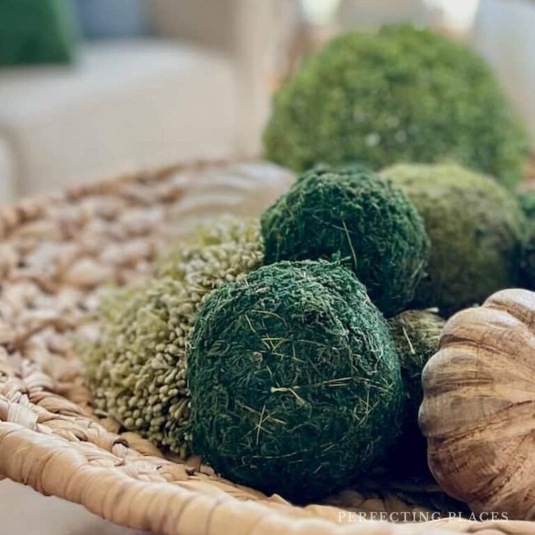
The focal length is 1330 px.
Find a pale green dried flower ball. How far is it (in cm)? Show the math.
Location: (164, 333)
Edges: (118, 419), (228, 218)
Size in the image = √((228 − 118)² + (419 − 218)²) = 229 px
Actual size ≈ 10.3 cm
Depth = focal length × actual size ÷ size in the image = 1330 × 10.3 ÷ 229 = 59.8 cm
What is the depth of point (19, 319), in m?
0.677
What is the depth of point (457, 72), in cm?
83.6
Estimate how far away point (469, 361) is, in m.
0.527
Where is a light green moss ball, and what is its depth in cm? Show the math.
Location: (462, 233)
Edges: (440, 165), (485, 299)
Size in the image = √((485 − 440)² + (299 − 165)²) = 141 px
Actual size ≈ 6.9 cm
Depth = focal length × actual size ÷ size in the image = 1330 × 6.9 ÷ 141 = 65.1 cm
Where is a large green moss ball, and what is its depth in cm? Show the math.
Location: (396, 106)
Edges: (274, 99), (515, 116)
Size in the image = √((515 − 274)² + (116 − 99)²) = 242 px
Actual size ≈ 15.0 cm
Depth = focal length × actual size ÷ size in the image = 1330 × 15.0 ÷ 242 = 82.4 cm
